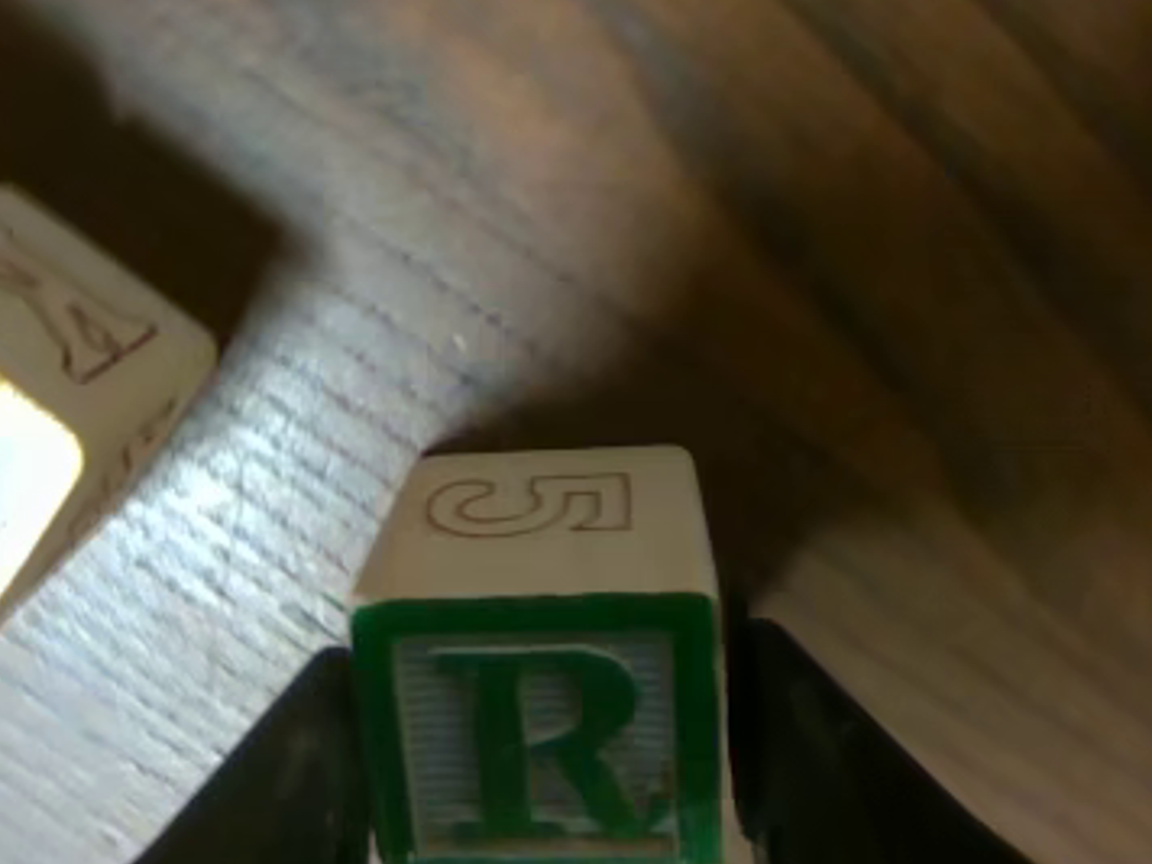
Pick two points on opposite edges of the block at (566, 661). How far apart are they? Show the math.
Physical size ≈ 3.0 cm
Opposite edges: (358, 668), (720, 657)
Apparent size = √((720 - 358)² + (668 - 657)²) = 362 px
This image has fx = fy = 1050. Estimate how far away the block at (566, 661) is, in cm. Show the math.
Distance = focal length × physical size / apparent size = 1050 × 3.0 / 362 = 8.7 cm
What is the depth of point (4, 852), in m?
0.134
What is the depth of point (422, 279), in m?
0.108
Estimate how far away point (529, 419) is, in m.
0.111
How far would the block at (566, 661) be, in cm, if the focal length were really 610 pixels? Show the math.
Distance = focal length × physical size / apparent size = 610 × 3.0 / 362 = 5.1 cm
